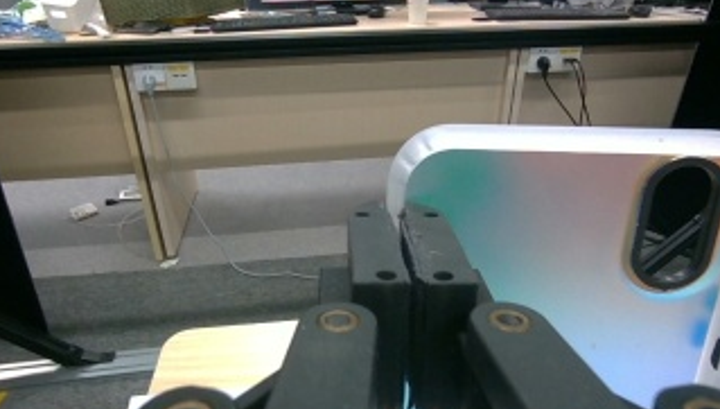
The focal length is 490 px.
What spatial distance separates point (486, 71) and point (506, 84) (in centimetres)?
8.0

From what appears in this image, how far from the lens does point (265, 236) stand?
1839mm

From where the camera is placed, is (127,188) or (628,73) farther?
(127,188)

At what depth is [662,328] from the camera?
0.16m

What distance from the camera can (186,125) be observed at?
5.113ft

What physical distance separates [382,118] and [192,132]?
616 millimetres

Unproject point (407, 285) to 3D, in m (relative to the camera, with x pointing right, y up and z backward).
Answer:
(0.008, -0.013, -0.079)

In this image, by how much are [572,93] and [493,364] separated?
5.625 feet

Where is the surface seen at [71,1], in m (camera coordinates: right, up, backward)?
(-0.901, 0.633, -1.502)

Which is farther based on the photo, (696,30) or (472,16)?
(472,16)

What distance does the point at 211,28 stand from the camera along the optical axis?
1.36m

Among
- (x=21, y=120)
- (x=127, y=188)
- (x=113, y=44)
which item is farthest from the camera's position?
(x=127, y=188)

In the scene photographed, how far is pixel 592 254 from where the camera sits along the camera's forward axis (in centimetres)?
14.7

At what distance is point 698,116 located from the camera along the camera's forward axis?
126.2cm

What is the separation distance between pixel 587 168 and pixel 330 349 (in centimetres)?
9.8

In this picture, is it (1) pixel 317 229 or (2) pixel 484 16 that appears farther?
(1) pixel 317 229

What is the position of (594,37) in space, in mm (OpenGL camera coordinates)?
(530, 377, -1113)

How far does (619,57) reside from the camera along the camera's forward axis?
1.57 meters

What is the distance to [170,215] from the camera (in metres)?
1.69

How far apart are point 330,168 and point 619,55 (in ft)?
4.27

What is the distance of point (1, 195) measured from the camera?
1020 millimetres

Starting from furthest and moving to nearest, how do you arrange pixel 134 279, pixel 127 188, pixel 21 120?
1. pixel 127 188
2. pixel 134 279
3. pixel 21 120

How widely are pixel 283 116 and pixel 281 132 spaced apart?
5.4 centimetres
